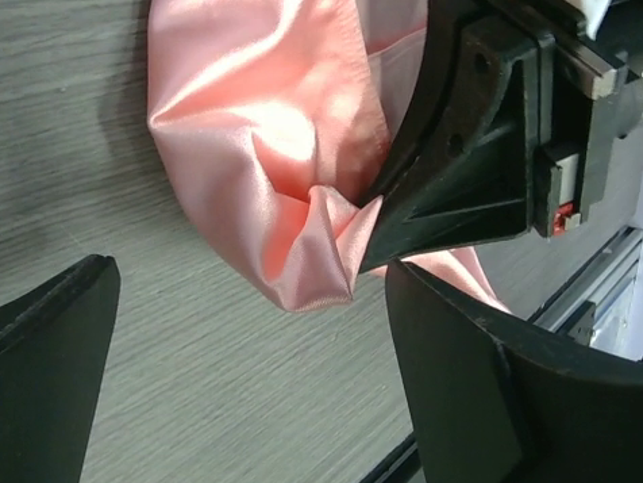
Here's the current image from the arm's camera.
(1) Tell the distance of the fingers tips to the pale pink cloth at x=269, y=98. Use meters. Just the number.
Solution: 0.077
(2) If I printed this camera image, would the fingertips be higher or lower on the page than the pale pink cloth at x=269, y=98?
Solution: lower
